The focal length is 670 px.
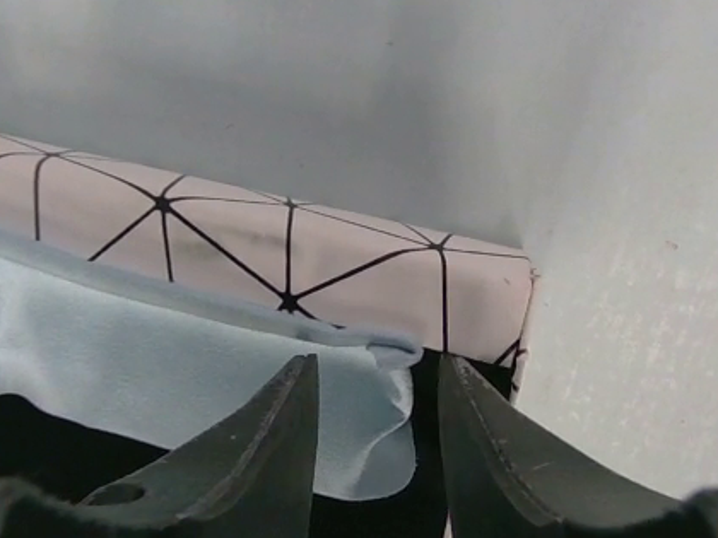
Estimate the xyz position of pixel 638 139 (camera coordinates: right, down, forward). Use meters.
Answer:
(0.066, -0.031, 0.156)

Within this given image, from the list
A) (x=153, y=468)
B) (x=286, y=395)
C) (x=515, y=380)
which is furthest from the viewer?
(x=515, y=380)

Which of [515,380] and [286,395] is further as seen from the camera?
[515,380]

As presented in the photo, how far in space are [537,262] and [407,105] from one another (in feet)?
0.165

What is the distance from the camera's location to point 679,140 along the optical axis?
155mm

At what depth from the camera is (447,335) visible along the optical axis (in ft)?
0.465

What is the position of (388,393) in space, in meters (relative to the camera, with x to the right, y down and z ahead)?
(0.007, 0.029, 0.155)

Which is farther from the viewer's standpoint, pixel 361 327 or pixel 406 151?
pixel 406 151

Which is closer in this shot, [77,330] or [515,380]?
[515,380]

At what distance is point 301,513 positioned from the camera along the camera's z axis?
0.118 meters

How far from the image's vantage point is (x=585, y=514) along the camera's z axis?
2.54 inches

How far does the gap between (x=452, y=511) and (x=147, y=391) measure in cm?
9.0

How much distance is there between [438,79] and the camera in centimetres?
16.2

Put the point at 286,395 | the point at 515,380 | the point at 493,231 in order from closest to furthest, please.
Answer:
the point at 286,395 < the point at 515,380 < the point at 493,231

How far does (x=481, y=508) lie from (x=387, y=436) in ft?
0.241

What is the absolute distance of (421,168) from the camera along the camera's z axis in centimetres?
16.6

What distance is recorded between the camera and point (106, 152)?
179 mm

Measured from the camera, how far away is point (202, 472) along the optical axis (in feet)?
0.278

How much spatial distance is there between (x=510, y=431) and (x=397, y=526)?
0.251ft

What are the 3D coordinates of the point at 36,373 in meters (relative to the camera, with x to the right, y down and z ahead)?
(-0.086, 0.028, 0.179)

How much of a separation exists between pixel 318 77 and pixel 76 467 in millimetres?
120

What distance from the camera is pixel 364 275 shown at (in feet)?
0.474

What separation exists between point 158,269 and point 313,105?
0.056m
